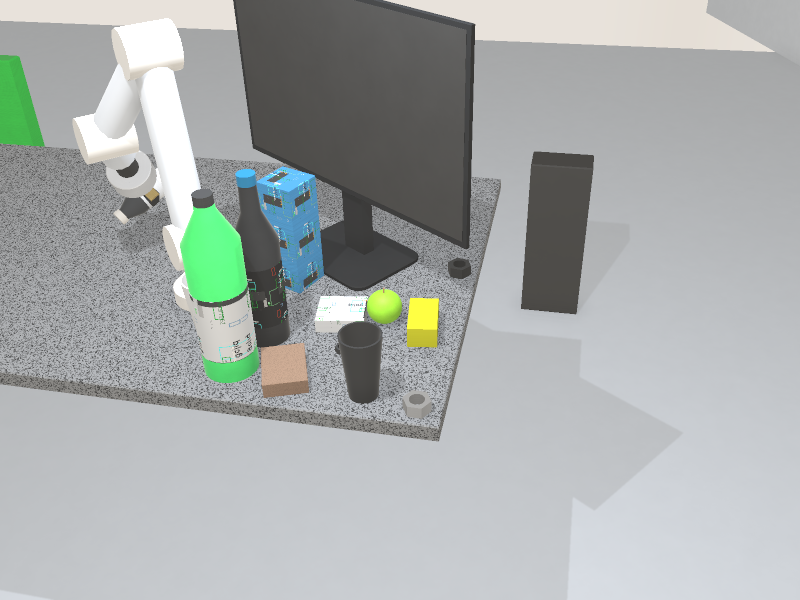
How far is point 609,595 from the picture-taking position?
2.029 metres

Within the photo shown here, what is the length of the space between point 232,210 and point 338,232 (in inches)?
10.47

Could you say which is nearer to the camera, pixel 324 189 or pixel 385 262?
pixel 385 262

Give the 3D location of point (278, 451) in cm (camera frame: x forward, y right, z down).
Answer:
(246.2, -35.8, 44.6)

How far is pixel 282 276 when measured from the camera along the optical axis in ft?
4.437

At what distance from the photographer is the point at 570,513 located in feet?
7.356

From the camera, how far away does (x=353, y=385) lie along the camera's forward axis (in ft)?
4.106

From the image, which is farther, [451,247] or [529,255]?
[529,255]

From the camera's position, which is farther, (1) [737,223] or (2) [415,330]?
(1) [737,223]

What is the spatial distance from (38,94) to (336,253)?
407.8cm

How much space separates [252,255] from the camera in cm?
129.2

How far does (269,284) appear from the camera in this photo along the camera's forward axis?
1329 millimetres

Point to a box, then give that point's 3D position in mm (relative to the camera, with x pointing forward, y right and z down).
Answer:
(294,224), at (1447, -182, -131)

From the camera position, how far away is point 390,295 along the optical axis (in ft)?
4.644

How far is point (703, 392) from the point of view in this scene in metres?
2.631

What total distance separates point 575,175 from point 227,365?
5.573 feet

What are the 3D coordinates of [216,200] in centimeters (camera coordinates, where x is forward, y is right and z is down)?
(183.6, -40.3, -21.8)

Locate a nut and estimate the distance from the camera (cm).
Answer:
(459,268), 154.4 cm

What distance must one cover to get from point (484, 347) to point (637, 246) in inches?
36.56
